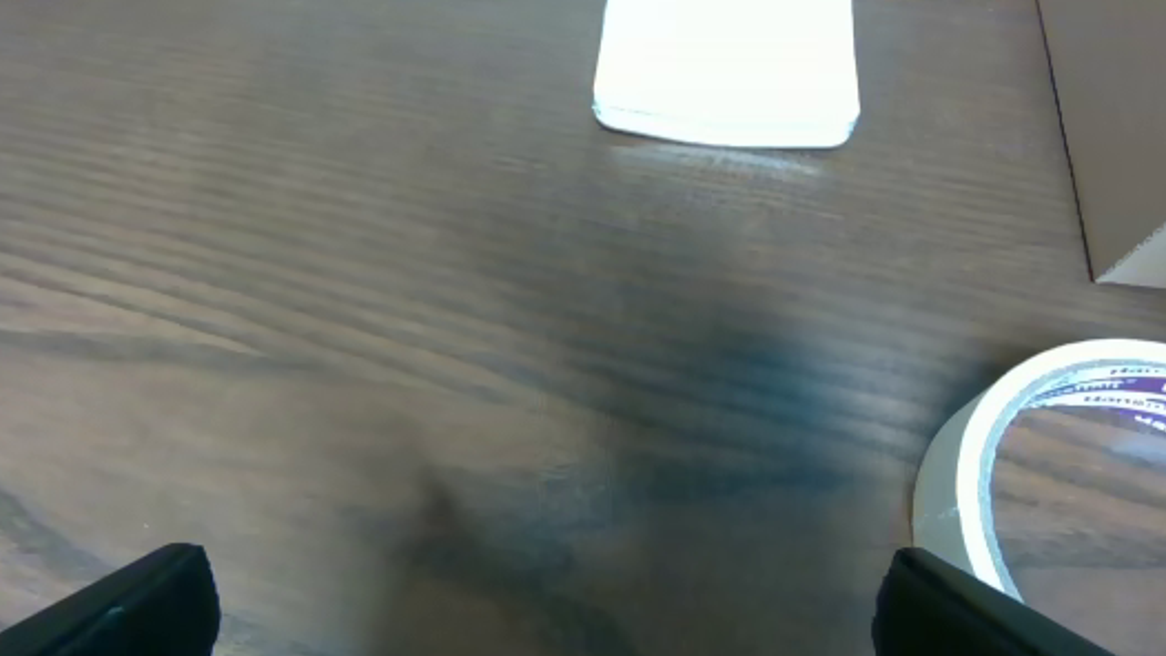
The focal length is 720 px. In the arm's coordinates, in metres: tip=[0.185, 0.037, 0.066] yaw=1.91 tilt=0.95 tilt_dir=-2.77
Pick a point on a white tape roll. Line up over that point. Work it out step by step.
White tape roll: at (1078, 453)
Where the gripper would land: (552, 639)
Error right in the picture ≈ 0.130 m
Error up in the picture ≈ 0.041 m
Picture right, in the arm's axes = (cos(yaw), sin(yaw)) = (cos(1.91), sin(1.91)) = (-0.333, 0.943)
Picture up, in the arm's axes = (-sin(yaw), cos(yaw)) = (-0.943, -0.333)
Move = error right × picture right + error up × picture up = 0.130 × (-0.333, 0.943) + 0.041 × (-0.943, -0.333) = (-0.082, 0.109) m
Target = tip + move = (0.185, 0.037) + (-0.082, 0.109) = (0.103, 0.146) m
Distance to move = √((-0.082)² + 0.109²) = 0.136 m
Already lined up (within 0.02 m)? 0.136 ≥ 0.02, so no
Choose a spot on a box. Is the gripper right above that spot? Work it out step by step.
Box: at (1156, 111)
Where the gripper would land: (552, 639)
Error right in the picture ≈ 0.153 m
Error up in the picture ≈ 0.118 m
Picture right, in the arm's axes = (cos(yaw), sin(yaw)) = (cos(1.91), sin(1.91)) = (-0.333, 0.943)
Picture up, in the arm's axes = (-sin(yaw), cos(yaw)) = (-0.943, -0.333)
Move = error right × picture right + error up × picture up = 0.153 × (-0.333, 0.943) + 0.118 × (-0.943, -0.333) = (-0.162, 0.105) m
Target = tip + move = (0.185, 0.037) + (-0.162, 0.105) = (0.023, 0.142) m
Distance to move = √((-0.162)² + 0.105²) = 0.193 m
Lined up (within 0.02 m)? 0.193 ≥ 0.02, so no
